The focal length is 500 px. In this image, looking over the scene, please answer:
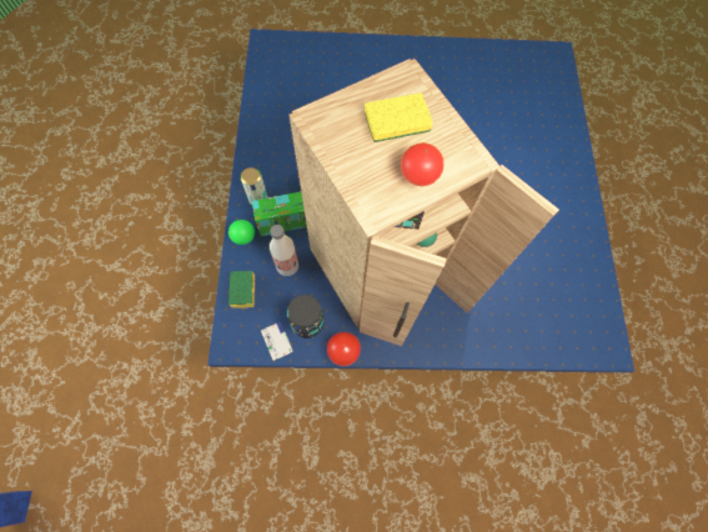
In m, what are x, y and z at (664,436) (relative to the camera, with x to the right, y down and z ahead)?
(1.244, 0.681, 1.971)

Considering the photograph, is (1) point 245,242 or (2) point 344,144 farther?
(1) point 245,242

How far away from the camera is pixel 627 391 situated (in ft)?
6.66

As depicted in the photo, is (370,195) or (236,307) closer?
(370,195)

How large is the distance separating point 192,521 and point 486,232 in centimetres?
157.0

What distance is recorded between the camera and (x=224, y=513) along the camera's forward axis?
6.076 feet

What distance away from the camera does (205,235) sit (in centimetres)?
223.8

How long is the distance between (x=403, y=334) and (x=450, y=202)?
37.2cm

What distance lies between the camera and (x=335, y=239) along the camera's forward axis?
996 millimetres

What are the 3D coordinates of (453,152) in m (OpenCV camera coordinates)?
(0.165, -0.187, 0.810)

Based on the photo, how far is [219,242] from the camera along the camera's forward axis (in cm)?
222.7

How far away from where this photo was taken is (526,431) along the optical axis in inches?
77.51

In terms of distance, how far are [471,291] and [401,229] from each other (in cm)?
37.7

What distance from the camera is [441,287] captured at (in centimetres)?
133.8

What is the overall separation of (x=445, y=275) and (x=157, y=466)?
137.2 cm

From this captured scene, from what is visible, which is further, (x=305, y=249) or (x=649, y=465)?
(x=649, y=465)

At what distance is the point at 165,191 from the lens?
2.31 meters
